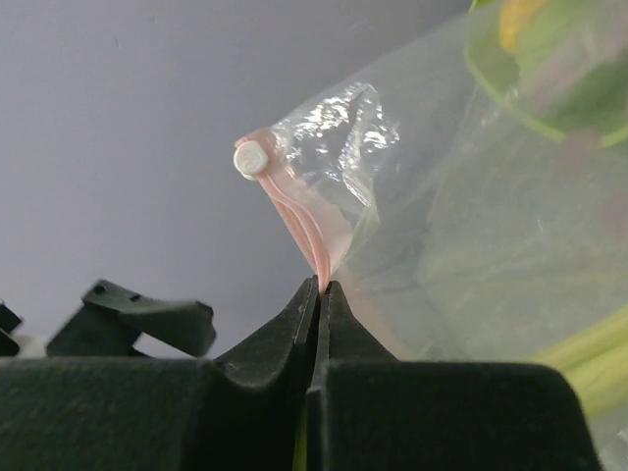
distance camera point <70, 181>
Reply in plain English. 0.586 m or so.
Compute the depth of point <251, 330> in camera coordinates. Reply in plain English. I'd estimate 0.763 m.
what is distance of point <98, 275> to the camera
Reply in plain English. Point <98, 275> sits about 0.653 m away.
Depth to point <353, 64>, please. Reply in plain English. About 0.572 m from the camera.
Guess how far point <214, 173> is from the lens. Reply in plain English. 0.611 m from the camera.
